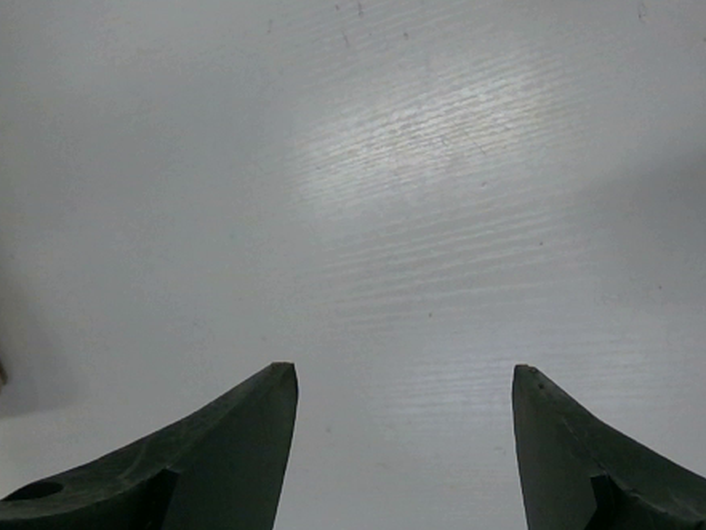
**Question:** Which one is closer up, the surface at (364, 337) or the surface at (692, 337)?
**Answer:** surface at (692, 337)

**Question:** Need depth of the surface at (272, 420) from the camera. (Unit: cm) Leave out the unit.
**Answer:** 13.1

**Question:** Estimate, in the real 3D scene, the distance from the surface at (623, 513) to the surface at (21, 369). (Unit: cm) Leave out the unit.
**Answer:** 49.9

**Question:** Which is nearer in depth, the surface at (21, 369) or the surface at (612, 277)?
**Answer:** surface at (612, 277)

**Question:** Please tell me whether the surface at (130, 220) or the surface at (623, 513) is farther from the camera.
**Answer:** surface at (130, 220)

